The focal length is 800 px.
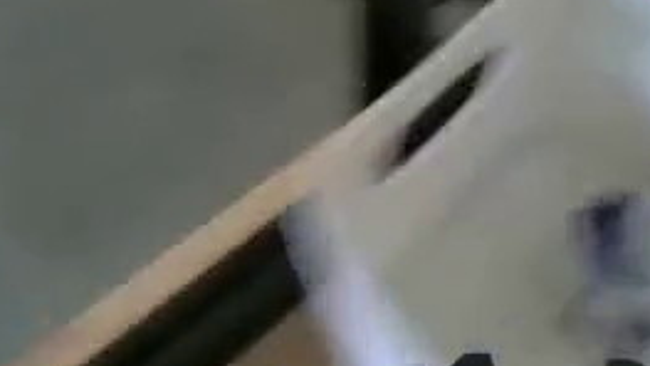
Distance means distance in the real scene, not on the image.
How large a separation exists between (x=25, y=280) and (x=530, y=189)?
3.744 ft

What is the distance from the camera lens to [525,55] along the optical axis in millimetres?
239

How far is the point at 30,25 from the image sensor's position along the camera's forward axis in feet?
5.37

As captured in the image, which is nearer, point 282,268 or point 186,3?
point 282,268

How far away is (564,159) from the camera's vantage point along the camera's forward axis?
0.874 ft

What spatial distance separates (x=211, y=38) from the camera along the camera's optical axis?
5.265ft

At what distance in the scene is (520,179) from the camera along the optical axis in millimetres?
264

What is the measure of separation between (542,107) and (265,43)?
1.37m

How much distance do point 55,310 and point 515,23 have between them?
1.13m

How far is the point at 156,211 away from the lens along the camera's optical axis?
135.0 cm

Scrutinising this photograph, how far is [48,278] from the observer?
128.1 centimetres

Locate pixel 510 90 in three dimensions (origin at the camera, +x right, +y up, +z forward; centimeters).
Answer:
(5.6, 2.8, 24.0)

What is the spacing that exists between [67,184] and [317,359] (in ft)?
4.00

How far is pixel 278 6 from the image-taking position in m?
1.66

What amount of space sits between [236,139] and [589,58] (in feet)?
3.98

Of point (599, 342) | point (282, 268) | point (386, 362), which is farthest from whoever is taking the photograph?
point (282, 268)

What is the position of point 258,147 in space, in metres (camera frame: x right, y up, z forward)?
(-0.106, 0.058, 1.430)

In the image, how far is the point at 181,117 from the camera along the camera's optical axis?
4.850 feet

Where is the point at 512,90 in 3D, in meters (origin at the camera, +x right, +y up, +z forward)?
(0.057, 0.028, 0.241)

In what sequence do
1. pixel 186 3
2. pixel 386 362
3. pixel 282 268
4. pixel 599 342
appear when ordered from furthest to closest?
pixel 186 3
pixel 282 268
pixel 599 342
pixel 386 362
